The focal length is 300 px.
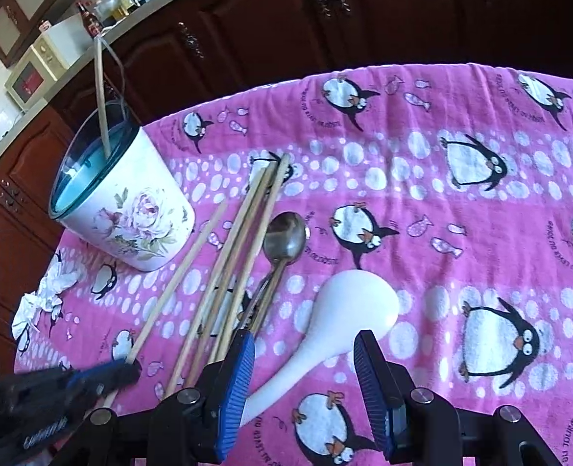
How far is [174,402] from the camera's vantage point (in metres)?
0.07

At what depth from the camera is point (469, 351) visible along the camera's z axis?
13.4 centimetres

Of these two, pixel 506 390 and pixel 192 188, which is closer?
pixel 506 390

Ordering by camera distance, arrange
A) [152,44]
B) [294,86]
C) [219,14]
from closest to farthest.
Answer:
[294,86] → [219,14] → [152,44]

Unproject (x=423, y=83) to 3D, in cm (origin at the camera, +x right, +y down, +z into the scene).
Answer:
(12.1, -13.8, 22.9)

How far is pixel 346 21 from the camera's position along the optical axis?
0.66 meters

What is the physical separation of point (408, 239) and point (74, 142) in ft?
1.09

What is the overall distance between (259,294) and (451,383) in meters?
0.14

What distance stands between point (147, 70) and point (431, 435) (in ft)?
3.68

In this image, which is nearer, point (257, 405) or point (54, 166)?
point (257, 405)

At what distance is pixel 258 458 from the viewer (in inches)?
5.52

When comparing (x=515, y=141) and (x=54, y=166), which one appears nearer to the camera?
(x=515, y=141)

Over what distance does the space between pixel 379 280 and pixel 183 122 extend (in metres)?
0.31

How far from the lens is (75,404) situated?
12.5cm

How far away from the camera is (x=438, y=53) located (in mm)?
660

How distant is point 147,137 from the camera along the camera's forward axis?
240mm

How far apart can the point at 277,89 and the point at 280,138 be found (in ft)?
0.19

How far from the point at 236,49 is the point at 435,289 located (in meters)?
0.88

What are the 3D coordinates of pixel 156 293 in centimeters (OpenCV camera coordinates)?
(-12.1, 5.4, 25.8)

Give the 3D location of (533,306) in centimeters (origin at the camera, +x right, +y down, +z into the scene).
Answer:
(14.6, 4.0, 13.1)

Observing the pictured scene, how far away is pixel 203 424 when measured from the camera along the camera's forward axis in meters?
0.07

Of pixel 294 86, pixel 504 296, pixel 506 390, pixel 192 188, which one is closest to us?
pixel 506 390

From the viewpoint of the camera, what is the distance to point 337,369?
161 millimetres
